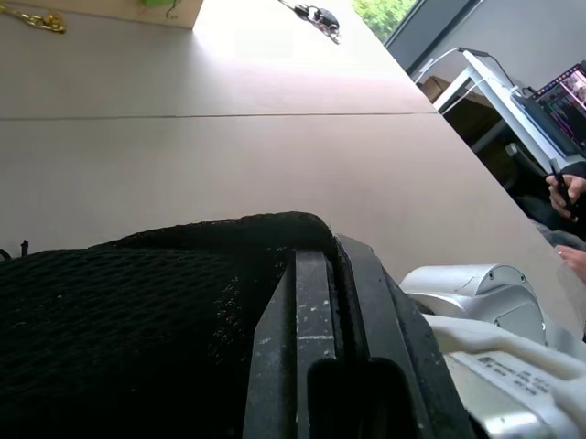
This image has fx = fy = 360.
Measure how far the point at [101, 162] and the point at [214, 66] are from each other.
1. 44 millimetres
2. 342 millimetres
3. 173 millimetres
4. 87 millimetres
3. 173 millimetres
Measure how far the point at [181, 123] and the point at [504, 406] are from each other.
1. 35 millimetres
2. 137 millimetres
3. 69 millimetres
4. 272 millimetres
4. 272 millimetres
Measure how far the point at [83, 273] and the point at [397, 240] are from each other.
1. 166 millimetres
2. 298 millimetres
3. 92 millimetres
2. 298 millimetres
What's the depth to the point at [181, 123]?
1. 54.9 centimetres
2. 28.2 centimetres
2. 28.2 centimetres
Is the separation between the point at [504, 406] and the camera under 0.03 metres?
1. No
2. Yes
1. No
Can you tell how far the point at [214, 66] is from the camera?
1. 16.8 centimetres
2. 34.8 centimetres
2. 34.8 centimetres
